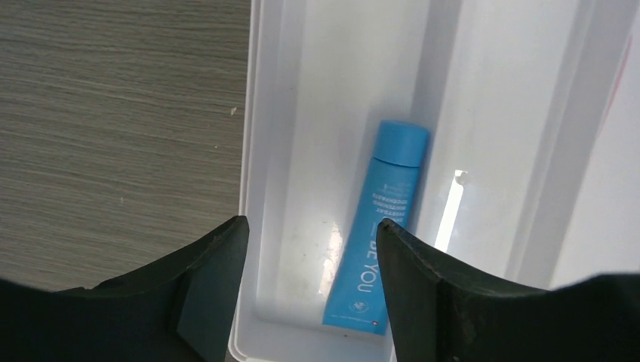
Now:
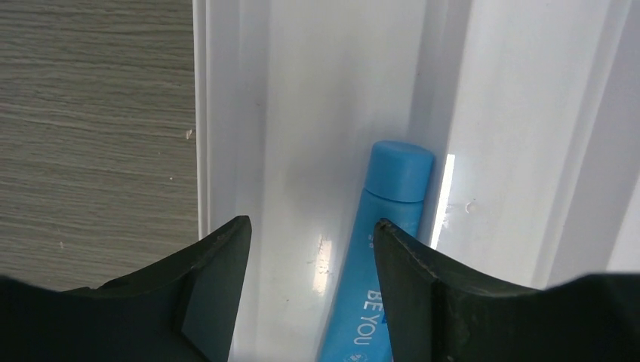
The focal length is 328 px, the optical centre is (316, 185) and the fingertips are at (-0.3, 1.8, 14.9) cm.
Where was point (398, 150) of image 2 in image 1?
[399, 124]
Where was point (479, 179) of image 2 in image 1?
[466, 156]
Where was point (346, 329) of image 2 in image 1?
[351, 278]
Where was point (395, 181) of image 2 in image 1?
[397, 148]
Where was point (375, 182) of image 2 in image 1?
[381, 150]
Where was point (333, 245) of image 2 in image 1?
[344, 206]
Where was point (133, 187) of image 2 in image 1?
[184, 153]
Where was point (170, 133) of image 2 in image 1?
[218, 109]
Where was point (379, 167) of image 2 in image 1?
[384, 138]
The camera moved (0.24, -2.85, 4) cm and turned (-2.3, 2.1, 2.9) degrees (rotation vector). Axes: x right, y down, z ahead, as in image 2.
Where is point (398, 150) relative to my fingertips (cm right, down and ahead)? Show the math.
Same point in image 1: (399, 124)
Lens distortion: small
Corrected for the turn = (399, 124) rotated by (2.3, -2.1, -2.9) degrees = (383, 107)
Disparity in y = 107 − 150 = -43 px
Pixels from centre = 107 − 185 = -78 px
Depth = (focal length × move down − pixels from centre × move ahead) / disparity = (328 × (-2.85) − (-78) × 4) / (-43) = (-934.8 − (-312)) / (-43) = -622.8 / (-43) = 14.5 cm
Right of the camera = (x − centre x) × depth / focal length = (398 − 316) × 14.5 / 328 = 3.6 cm
Down from the camera = (y − centre y) × depth / focal length = (150 − 185) × 14.5 / 328 = -1.5 cm
From the fingertips = (right, down, depth) − fingertips = (3.6, -1.5, 14.5) − (-0.3, 1.8, 14.9) = (3.9, -3.3, -0.4) cm
Would the fingertips close on that exact spot? no
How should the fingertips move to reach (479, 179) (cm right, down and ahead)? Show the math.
Same point in image 1: (466, 156)
Lens distortion: small
Corrected for the turn = (466, 156) rotated by (2.3, -2.1, -2.9) degrees = (450, 136)
Disparity in y = 136 − 179 = -43 px
Pixels from centre = 136 − 185 = -49 px
Depth = (focal length × move down − pixels from centre × move ahead) / disparity = (328 × (-2.85) − (-49) × 4) / (-43) = (-934.8 − (-196)) / (-43) = -738.8 / (-43) = 17.2 cm
Right of the camera ≈ 8.7 cm
Down from the camera ≈ -0.3 cm
From the fingertips = (right, down, depth) − fingertips = (8.7, -0.3, 17.2) − (-0.3, 1.8, 14.9) = (9.0, -2.1, 2.3) cm
Would the fingertips close on that exact spot? no
